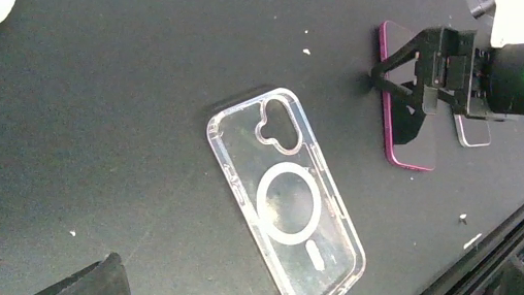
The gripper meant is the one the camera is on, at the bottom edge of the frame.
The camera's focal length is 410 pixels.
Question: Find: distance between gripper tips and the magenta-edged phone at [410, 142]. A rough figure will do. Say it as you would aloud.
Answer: Thirty-one centimetres

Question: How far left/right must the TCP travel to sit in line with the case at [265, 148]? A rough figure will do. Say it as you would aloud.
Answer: Three centimetres to the left

